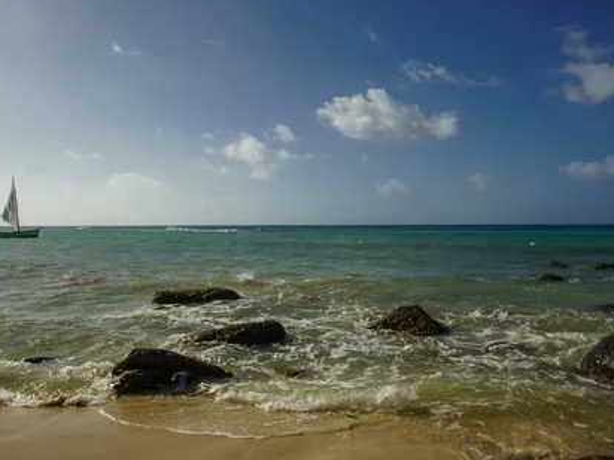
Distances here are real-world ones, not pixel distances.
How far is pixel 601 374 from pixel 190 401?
25.7ft

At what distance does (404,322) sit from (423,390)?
4338 mm

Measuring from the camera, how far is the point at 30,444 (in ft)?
16.7

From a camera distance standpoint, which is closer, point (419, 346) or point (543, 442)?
point (543, 442)

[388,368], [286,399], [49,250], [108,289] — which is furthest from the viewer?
[49,250]

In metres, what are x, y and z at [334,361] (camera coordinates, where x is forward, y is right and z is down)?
(9.19, 0.56, 2.87)

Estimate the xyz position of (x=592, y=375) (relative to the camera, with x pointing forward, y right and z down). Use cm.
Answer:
(874, 550, 286)

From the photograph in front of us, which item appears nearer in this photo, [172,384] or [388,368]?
[172,384]

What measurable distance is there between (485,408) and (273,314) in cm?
799

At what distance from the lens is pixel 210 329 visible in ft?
35.5

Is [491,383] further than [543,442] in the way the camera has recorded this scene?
Yes

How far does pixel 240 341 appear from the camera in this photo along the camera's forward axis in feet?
33.6

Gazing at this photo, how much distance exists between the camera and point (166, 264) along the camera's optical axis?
29364 mm

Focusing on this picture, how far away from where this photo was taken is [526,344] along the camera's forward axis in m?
10.9

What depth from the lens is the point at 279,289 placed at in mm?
18911

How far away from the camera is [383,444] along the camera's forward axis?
5.51 m

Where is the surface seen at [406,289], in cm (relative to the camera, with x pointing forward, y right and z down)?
(1921, 432, 269)

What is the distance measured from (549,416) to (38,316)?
13.3m

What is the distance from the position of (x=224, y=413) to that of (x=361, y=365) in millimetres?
3509

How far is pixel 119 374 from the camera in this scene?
743cm

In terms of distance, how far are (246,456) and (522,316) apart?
1187 cm

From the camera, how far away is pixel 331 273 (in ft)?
82.7

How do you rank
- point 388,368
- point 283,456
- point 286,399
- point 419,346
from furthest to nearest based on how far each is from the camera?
1. point 419,346
2. point 388,368
3. point 286,399
4. point 283,456
